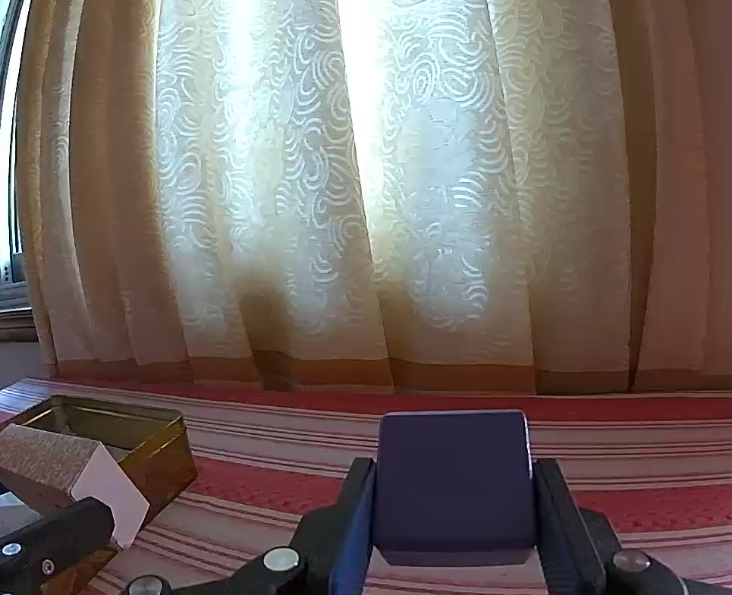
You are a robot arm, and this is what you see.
> I want to know how far the spot at pixel (117, 123) is from the camera.
(1) 24 cm
(2) 50 cm
(3) 104 cm
2
> So which is further, the spot at pixel (542, 243) or the spot at pixel (271, 511)?
(1) the spot at pixel (542, 243)
(2) the spot at pixel (271, 511)
1
> Guess how far the spot at pixel (218, 318) is from the lens.
(1) 52 cm
(2) 221 cm
(3) 107 cm
1
> How far does the camera sit from the spot at pixel (491, 506)?
(1) 6 cm
(2) 10 cm
2
> Please report the distance between the lens and the spot at pixel (623, 317).
(1) 42 cm
(2) 22 cm
1
> Measure the spot at pixel (453, 388) to the spot at pixel (623, 317), straight line.
(1) 13 cm
(2) 20 cm
(3) 9 cm
2
> Tell me the distance from the viewpoint to the spot at pixel (453, 388).
(1) 49 cm
(2) 96 cm
(3) 375 cm
(4) 190 cm
1
